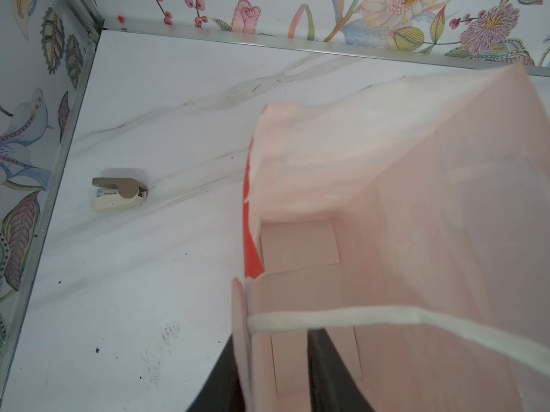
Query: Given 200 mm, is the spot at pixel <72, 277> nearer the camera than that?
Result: No.
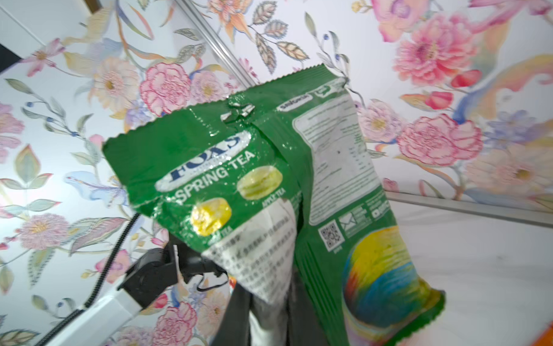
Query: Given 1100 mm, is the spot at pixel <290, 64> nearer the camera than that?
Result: Yes.
